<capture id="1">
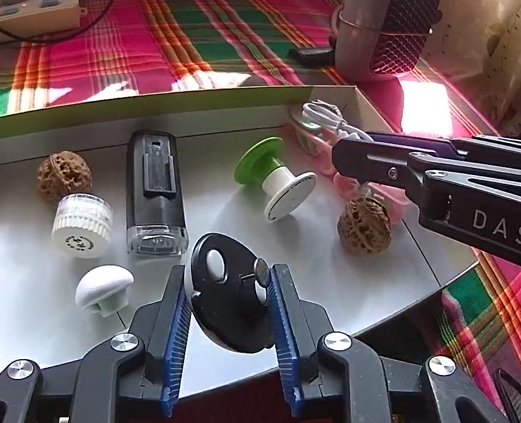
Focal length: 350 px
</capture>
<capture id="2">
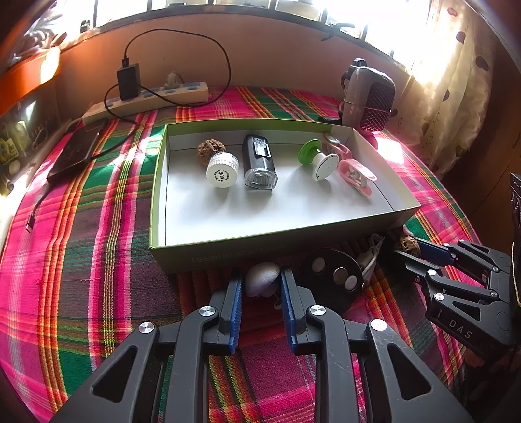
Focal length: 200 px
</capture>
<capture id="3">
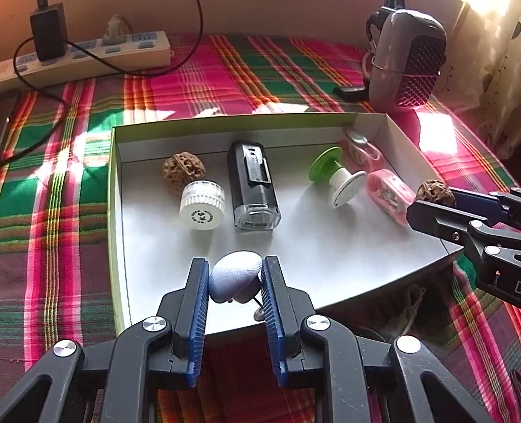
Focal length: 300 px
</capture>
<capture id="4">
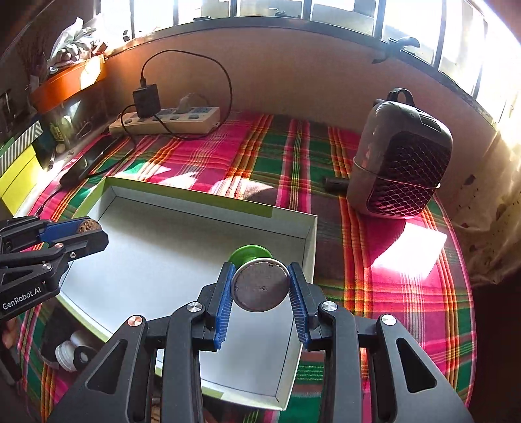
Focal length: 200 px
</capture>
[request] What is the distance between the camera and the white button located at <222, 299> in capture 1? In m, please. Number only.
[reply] 0.108
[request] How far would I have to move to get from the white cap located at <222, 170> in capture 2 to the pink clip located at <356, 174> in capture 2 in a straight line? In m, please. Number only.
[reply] 0.143
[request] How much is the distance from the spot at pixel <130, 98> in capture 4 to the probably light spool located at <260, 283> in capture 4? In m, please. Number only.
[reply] 0.586
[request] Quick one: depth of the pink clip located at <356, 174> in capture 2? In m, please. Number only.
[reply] 0.198
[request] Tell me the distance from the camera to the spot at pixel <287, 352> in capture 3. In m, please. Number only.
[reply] 0.073
